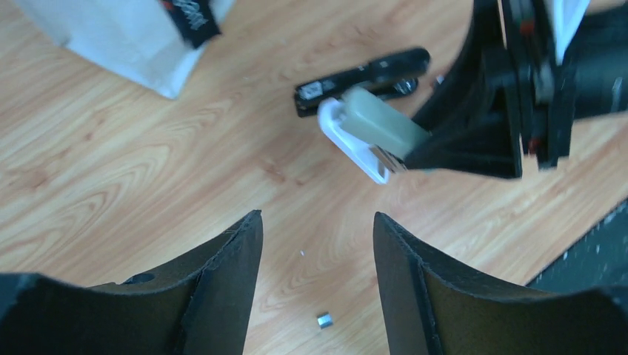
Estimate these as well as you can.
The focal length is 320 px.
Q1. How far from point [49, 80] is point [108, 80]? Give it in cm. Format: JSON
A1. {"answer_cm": 6.3}

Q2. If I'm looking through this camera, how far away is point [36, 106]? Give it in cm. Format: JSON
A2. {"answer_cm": 35.3}

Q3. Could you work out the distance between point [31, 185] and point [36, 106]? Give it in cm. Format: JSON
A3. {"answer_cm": 8.8}

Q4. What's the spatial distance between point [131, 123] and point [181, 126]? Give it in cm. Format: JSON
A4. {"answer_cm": 5.5}

